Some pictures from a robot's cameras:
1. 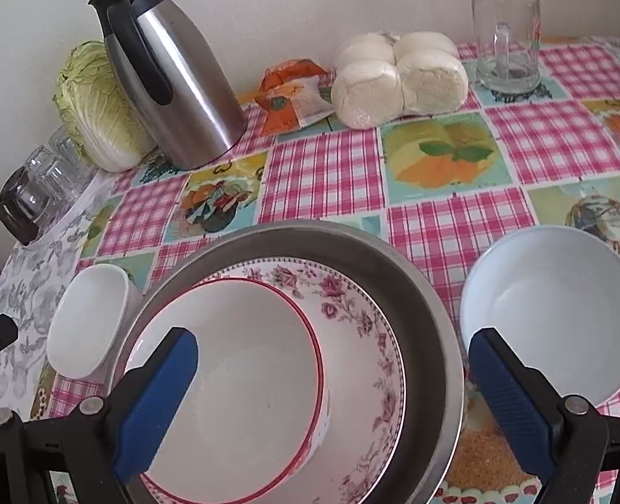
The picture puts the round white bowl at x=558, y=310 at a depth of 177 mm.
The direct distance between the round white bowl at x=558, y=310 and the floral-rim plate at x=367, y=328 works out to 121 mm.
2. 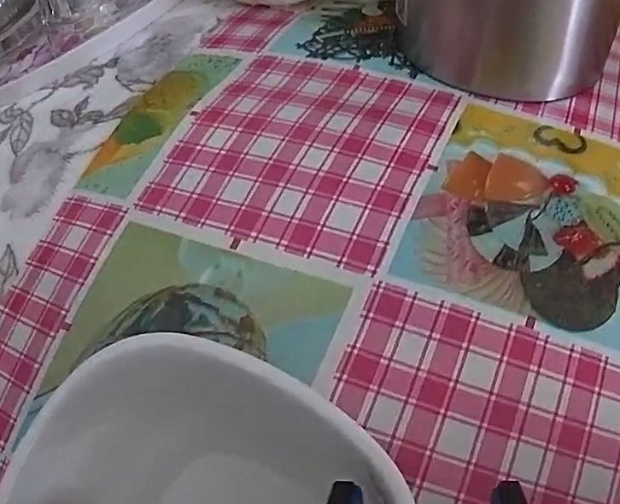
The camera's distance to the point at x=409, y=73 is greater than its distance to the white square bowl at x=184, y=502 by 114 mm.
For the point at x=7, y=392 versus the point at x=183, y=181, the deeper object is the point at x=183, y=181.
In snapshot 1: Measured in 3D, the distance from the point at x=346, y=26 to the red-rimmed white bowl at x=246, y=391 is 509 mm.
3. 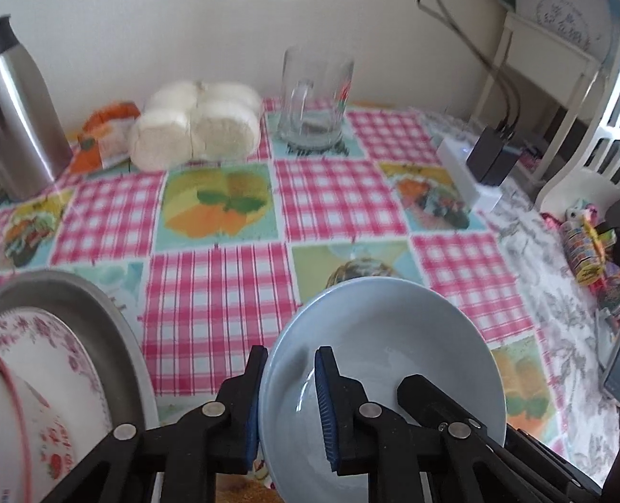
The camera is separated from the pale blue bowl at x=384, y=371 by 146 mm.
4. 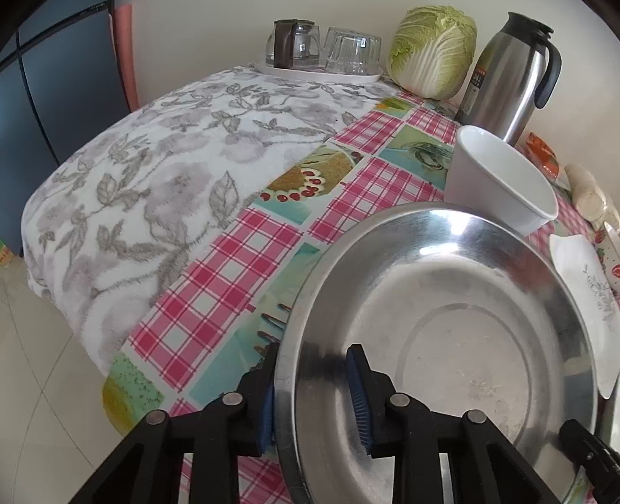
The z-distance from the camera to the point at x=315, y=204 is 189 mm.
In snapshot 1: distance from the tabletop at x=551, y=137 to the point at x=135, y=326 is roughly 409 mm
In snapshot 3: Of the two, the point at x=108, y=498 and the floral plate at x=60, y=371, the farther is the floral plate at x=60, y=371.
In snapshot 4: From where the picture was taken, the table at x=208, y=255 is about 156 mm away.
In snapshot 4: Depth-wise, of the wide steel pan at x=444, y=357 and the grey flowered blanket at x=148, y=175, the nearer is the wide steel pan.
